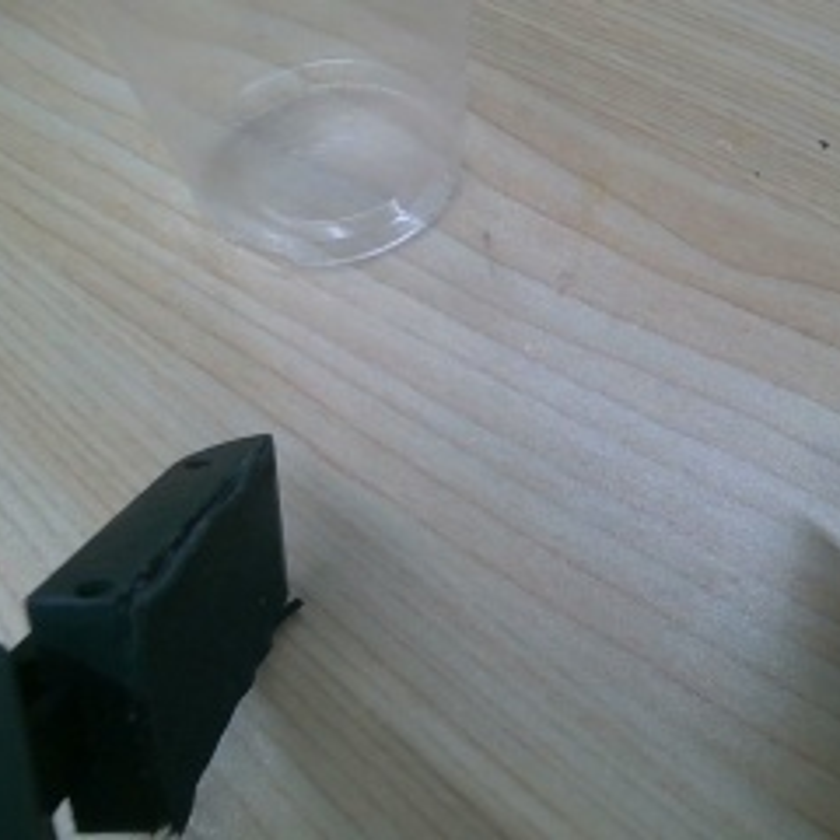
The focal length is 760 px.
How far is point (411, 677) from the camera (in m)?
0.10
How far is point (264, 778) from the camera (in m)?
0.09
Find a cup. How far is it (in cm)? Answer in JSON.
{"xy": [299, 92], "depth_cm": 10.3}
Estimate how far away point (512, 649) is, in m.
0.10
